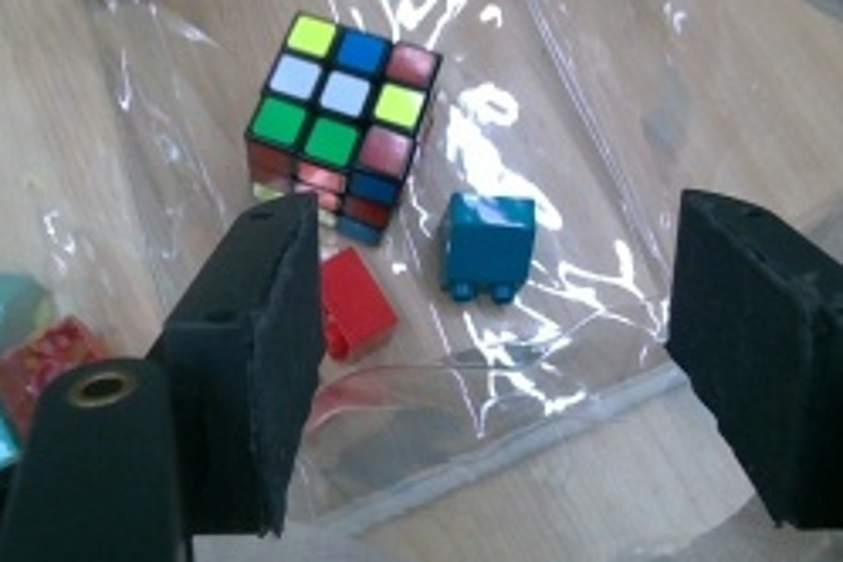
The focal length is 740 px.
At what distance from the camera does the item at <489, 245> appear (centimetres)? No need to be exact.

27 cm.

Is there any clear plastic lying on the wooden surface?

Yes, there is.

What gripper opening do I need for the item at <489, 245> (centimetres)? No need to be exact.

3 cm.

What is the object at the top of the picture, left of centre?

It is a scrambled puzzle cube with coloured squares.

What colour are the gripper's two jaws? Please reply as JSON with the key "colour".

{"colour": "black"}

